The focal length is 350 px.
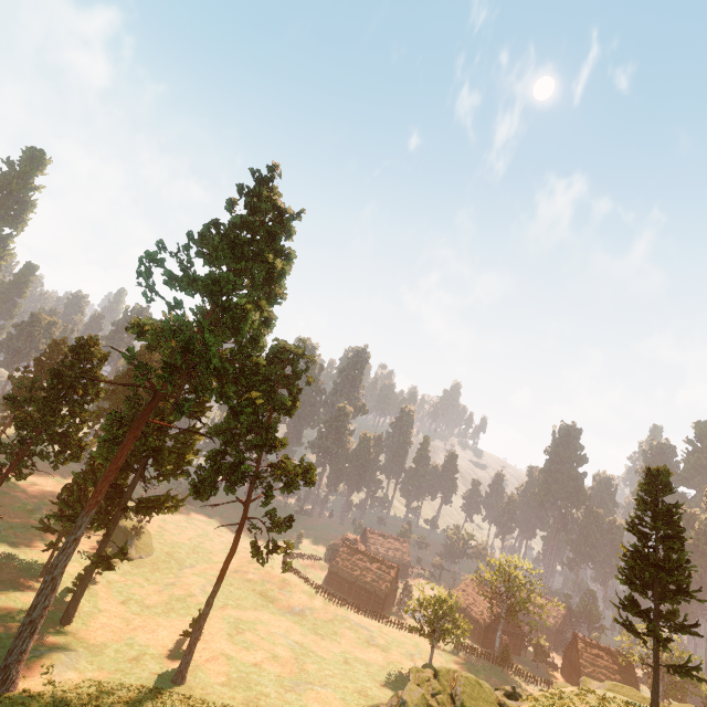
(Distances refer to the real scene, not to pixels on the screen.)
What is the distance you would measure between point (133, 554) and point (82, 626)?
2054cm

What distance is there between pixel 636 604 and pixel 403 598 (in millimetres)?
55351

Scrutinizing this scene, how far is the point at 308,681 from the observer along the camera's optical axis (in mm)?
35094

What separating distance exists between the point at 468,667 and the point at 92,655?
4946cm

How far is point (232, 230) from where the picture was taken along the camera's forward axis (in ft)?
111

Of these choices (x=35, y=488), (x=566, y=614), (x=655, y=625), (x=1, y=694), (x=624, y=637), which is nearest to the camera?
(x=1, y=694)

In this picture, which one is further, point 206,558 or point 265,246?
point 206,558

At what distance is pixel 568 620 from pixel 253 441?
89898 millimetres

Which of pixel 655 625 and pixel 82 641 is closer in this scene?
pixel 655 625

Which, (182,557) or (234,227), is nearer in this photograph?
(234,227)

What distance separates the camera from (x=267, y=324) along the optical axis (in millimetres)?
31688

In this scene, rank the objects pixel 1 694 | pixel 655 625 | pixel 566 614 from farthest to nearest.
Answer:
1. pixel 566 614
2. pixel 655 625
3. pixel 1 694

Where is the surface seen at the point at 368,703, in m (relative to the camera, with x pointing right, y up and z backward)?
(1.38, -32.45, -32.81)

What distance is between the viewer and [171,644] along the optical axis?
3472cm

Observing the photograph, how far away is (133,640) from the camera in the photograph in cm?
3359

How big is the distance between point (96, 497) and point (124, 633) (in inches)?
743

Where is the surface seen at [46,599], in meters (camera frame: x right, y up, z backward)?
(-20.54, -16.47, -23.69)

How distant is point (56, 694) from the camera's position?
923 inches

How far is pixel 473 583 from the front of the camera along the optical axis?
7425 centimetres

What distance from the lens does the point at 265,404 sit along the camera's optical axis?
31.9m

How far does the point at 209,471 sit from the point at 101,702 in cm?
1548

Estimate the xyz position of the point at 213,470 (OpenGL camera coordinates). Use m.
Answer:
(-12.08, -10.07, -30.55)

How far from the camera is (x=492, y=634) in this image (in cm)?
6341
